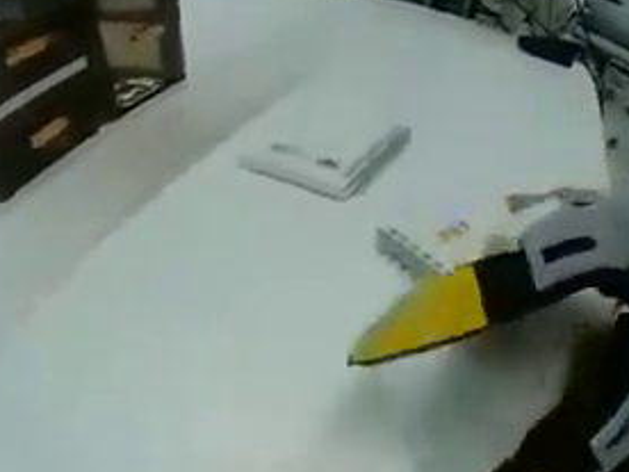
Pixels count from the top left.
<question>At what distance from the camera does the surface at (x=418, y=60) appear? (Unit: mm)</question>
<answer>554</answer>
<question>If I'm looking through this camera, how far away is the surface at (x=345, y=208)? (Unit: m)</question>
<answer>0.314</answer>
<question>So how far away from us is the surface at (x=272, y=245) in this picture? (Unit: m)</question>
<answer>0.283</answer>
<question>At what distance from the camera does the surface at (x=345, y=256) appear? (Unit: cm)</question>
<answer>28.0</answer>
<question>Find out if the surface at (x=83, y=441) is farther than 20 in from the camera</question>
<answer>No.</answer>
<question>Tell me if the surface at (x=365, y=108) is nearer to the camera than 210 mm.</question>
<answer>No.</answer>
